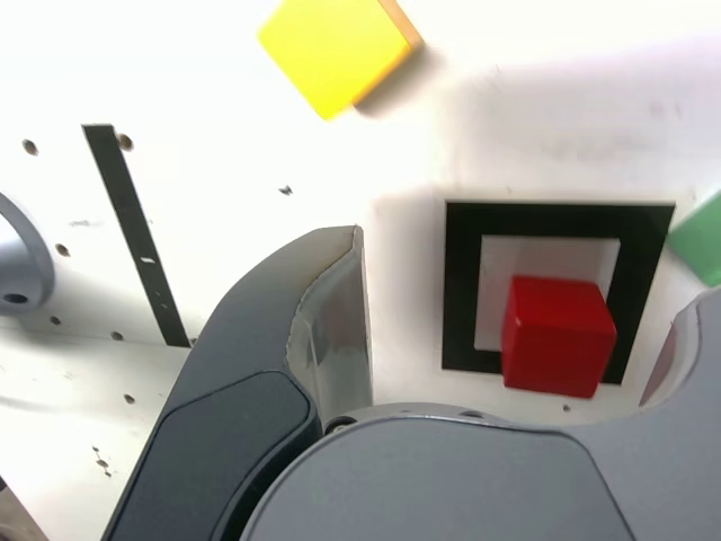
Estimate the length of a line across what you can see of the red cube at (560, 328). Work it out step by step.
True span ≈ 5.4 cm
Endpoints: (551, 392), (567, 280)
Span in pixels = sqrt((567 - 551)^2 + (392 - 280)^2) = 113 px
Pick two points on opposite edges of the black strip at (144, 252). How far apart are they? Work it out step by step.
True span ≈ 14.9 cm
Endpoints: (96, 125), (180, 346)
Span in pixels = sqrt((180 - 96)^2 + (346 - 125)^2) = 236 px
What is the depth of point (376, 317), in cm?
25.3
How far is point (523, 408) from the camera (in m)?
0.264
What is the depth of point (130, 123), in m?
0.226
